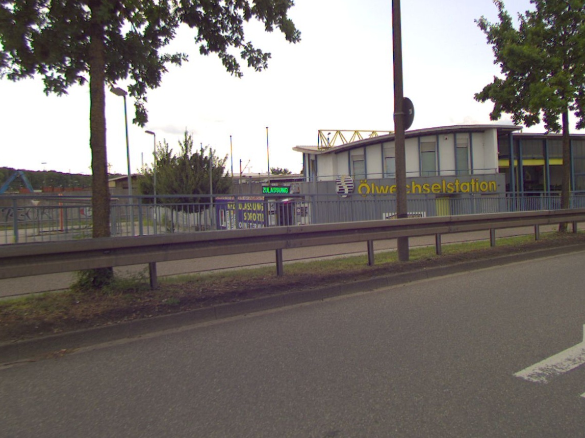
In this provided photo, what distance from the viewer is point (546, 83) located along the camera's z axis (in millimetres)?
13105

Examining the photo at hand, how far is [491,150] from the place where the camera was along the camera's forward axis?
32.9 metres

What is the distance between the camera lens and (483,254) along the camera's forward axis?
31.6 feet

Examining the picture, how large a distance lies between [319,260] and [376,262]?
129 centimetres

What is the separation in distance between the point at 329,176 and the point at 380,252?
82.5 ft

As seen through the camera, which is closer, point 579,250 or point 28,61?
point 28,61

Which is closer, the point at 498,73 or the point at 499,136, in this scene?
the point at 498,73

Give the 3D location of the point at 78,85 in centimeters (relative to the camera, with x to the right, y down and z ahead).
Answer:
(-261, -157, 603)

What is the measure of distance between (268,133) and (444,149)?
11.4 m

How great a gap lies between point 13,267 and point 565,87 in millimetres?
13236

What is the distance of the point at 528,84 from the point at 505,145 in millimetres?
22666

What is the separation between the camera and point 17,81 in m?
5.89

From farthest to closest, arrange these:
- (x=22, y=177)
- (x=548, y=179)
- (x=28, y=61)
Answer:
(x=22, y=177) → (x=548, y=179) → (x=28, y=61)

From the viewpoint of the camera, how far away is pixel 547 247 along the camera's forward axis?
10957 mm

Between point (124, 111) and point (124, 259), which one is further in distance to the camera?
point (124, 111)

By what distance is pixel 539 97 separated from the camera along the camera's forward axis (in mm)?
14685

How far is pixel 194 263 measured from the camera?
9.00 metres

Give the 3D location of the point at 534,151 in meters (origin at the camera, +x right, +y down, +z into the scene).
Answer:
(18.06, -4.95, 38.04)

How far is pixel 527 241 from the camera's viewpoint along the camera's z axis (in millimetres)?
11697

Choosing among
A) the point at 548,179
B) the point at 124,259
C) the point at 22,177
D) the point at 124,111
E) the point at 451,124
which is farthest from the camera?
the point at 22,177

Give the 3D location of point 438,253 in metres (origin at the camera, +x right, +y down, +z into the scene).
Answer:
(2.78, 0.63, 9.75)

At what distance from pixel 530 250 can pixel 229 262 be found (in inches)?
241

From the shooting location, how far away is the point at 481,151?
33099 mm
